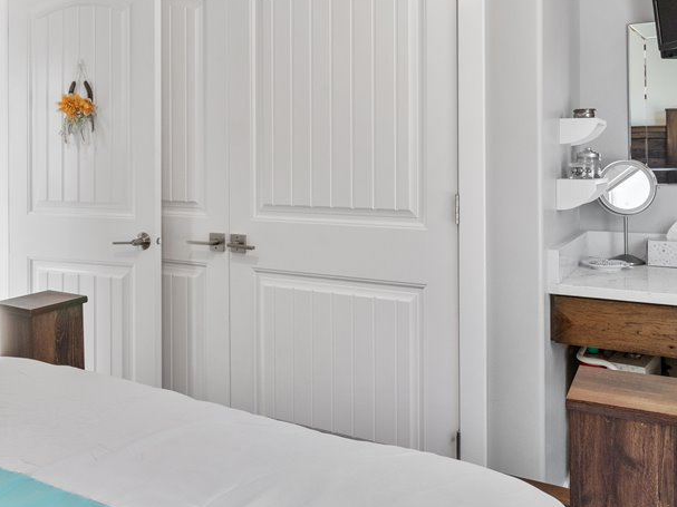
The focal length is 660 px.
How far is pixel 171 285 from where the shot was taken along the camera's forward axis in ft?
9.09

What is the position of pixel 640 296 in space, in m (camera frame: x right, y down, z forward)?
(0.91, 0.13, 1.99)

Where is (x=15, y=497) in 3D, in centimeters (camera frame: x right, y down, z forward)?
(-44, 33, 93)

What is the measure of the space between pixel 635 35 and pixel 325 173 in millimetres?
1255

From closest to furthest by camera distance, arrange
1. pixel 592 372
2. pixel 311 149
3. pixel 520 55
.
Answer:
pixel 592 372 < pixel 520 55 < pixel 311 149

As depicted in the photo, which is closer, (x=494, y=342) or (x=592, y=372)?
(x=592, y=372)

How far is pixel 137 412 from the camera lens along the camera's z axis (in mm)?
1228

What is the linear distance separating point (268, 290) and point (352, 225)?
44cm

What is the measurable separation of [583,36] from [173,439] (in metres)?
2.19

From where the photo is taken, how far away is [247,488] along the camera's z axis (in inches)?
37.6

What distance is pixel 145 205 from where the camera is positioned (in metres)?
2.65

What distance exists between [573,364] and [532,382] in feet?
1.49

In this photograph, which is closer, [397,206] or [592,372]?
[592,372]

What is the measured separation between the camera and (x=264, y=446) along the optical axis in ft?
3.57

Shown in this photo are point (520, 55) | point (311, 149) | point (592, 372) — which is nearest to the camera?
point (592, 372)

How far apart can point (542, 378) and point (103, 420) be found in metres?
1.39

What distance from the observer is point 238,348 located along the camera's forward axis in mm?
2602

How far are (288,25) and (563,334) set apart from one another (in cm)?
144

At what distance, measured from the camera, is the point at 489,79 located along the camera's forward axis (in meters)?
2.07

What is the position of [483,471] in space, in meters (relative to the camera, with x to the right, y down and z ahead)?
(0.22, 0.33, 1.01)

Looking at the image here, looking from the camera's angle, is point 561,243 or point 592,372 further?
point 561,243

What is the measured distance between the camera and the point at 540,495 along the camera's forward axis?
94 centimetres

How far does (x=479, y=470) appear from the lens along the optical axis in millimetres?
1016
